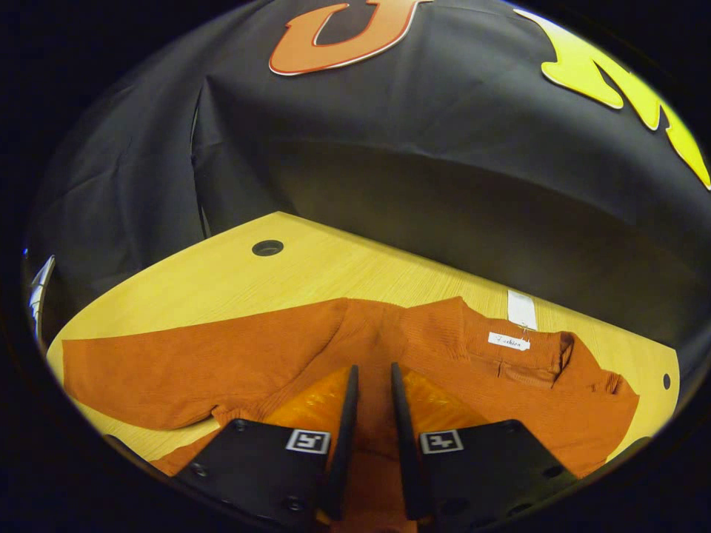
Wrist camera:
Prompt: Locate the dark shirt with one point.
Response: dark shirt not found

Prompt: What is the distance between the camera and point (x=341, y=166) (cm)? Number only.
Response: 35.9

Prompt: Which is closer: point (x=218, y=382), point (x=469, y=104)?
Response: point (x=218, y=382)

